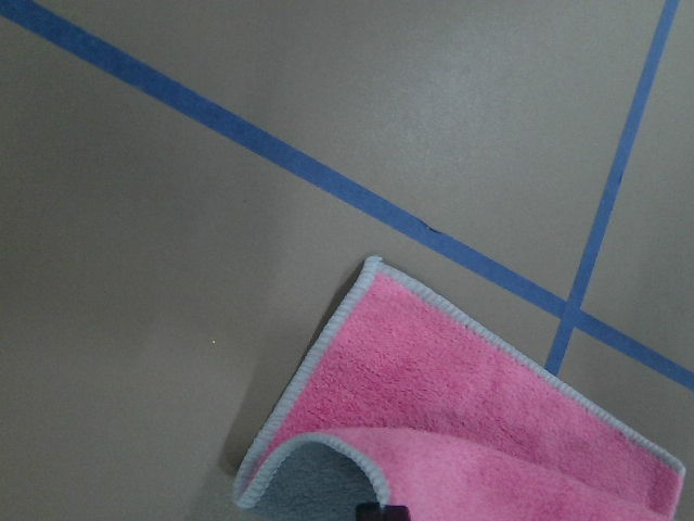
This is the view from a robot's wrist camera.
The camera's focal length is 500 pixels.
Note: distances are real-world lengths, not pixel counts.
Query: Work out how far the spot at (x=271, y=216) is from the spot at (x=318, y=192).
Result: approx 23 millimeters
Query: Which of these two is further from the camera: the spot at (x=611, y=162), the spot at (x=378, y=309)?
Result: the spot at (x=611, y=162)
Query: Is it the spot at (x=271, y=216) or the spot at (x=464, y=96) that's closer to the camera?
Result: The spot at (x=271, y=216) is closer.
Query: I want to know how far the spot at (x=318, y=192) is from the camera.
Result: The camera is 220 millimeters from the spot at (x=318, y=192).
